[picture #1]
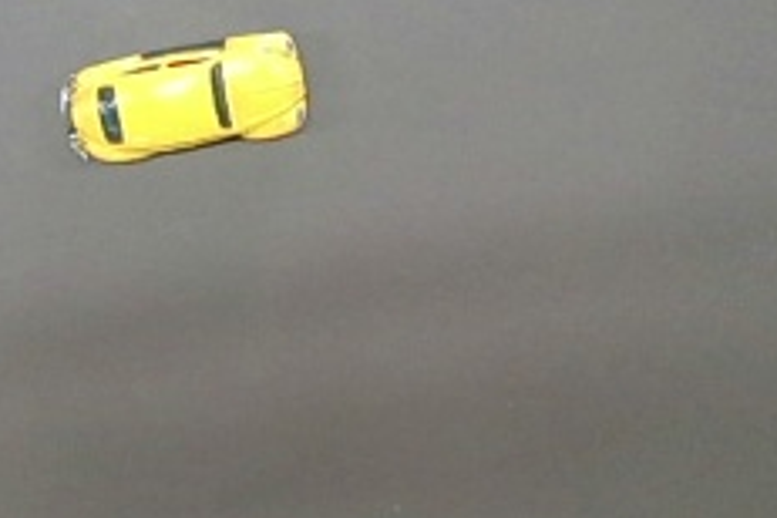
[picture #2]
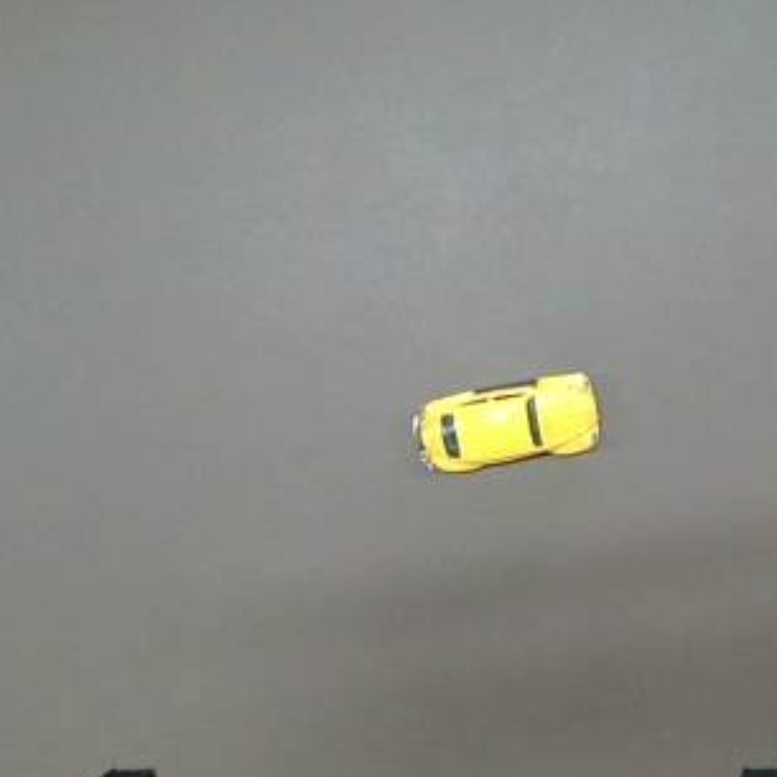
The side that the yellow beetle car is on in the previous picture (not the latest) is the left.
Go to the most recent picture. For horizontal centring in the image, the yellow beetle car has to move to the left.
